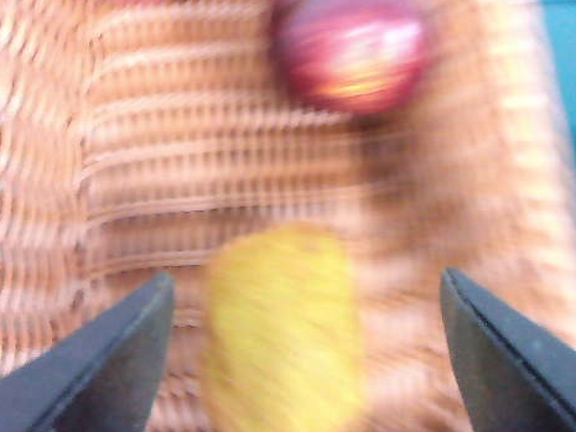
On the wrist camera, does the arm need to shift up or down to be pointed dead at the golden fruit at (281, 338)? down
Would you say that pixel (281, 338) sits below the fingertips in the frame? yes
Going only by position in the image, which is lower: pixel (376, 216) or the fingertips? the fingertips
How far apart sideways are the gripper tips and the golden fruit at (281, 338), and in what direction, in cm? left 0.9 cm
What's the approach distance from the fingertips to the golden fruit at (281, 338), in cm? 3.0 cm
